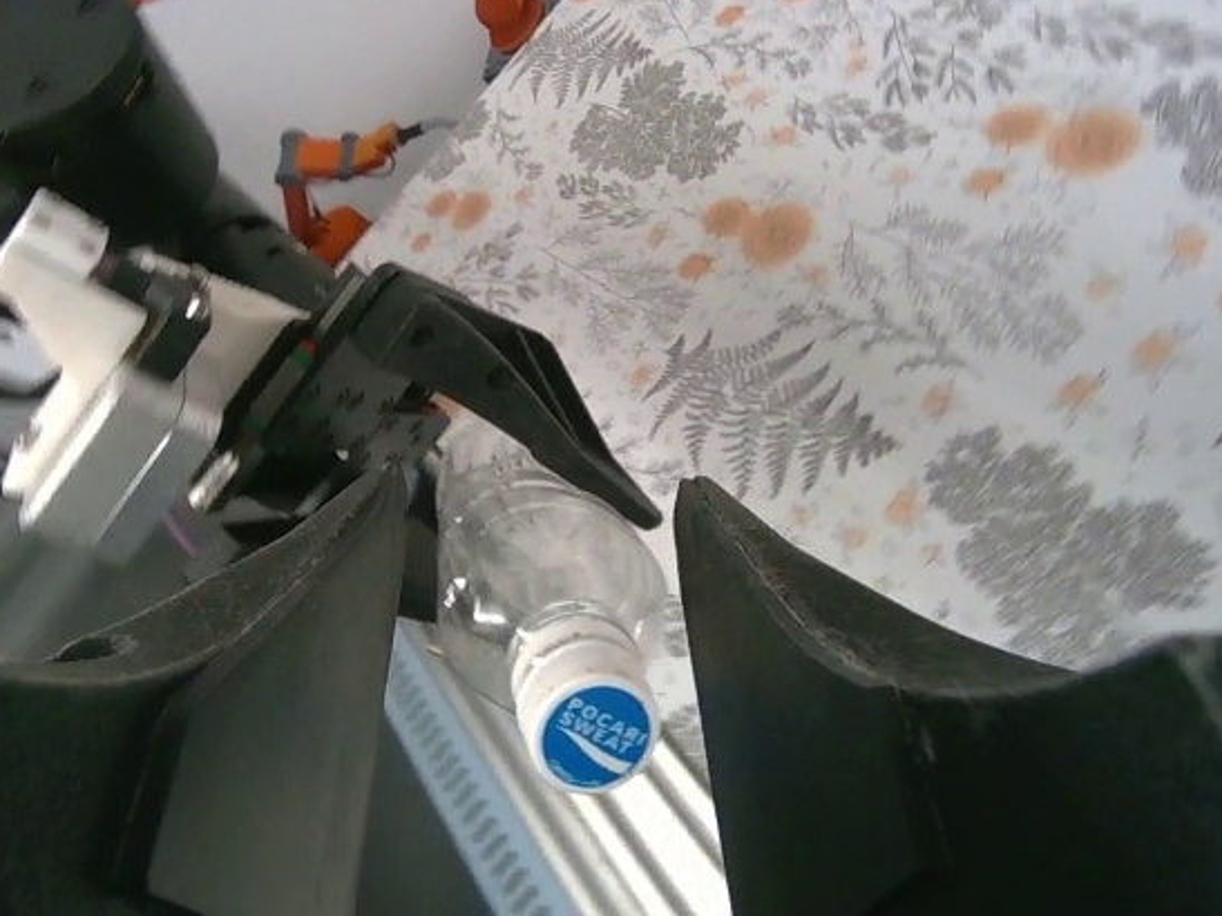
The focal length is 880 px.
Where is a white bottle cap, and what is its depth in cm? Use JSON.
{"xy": [586, 716], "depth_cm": 18.8}
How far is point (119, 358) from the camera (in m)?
0.18
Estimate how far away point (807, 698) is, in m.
0.07
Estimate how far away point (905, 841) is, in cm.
5.9
